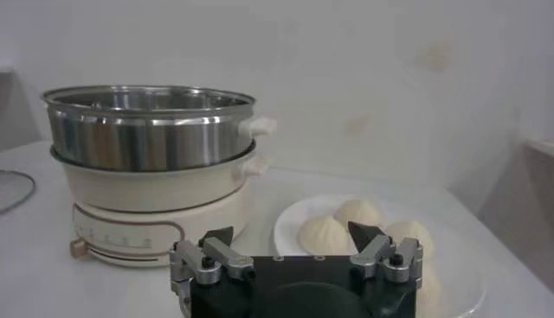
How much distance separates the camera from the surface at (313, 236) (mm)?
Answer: 452 millimeters
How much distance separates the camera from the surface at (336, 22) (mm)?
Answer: 664 millimeters
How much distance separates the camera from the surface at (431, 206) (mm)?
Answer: 632 millimeters
